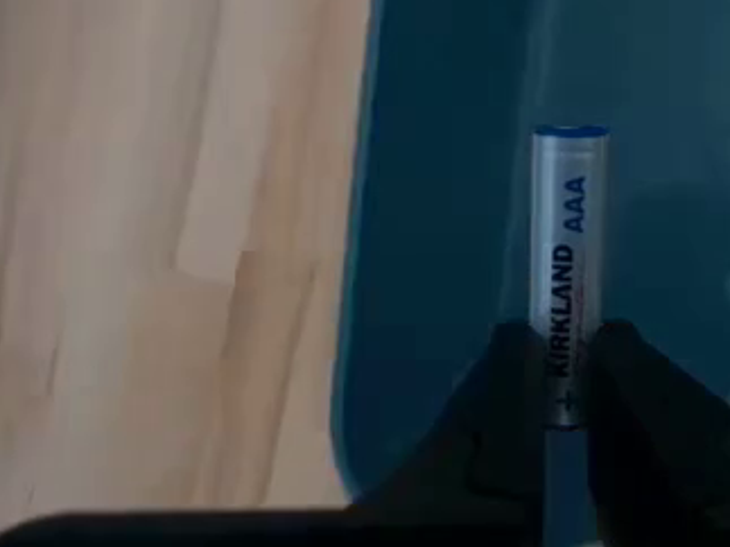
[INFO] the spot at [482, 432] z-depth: 7 centimeters
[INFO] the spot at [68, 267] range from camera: 26 centimeters
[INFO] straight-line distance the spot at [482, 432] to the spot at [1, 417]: 25 centimeters
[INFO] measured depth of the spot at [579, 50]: 19 centimeters
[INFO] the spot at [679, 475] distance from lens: 6 centimeters
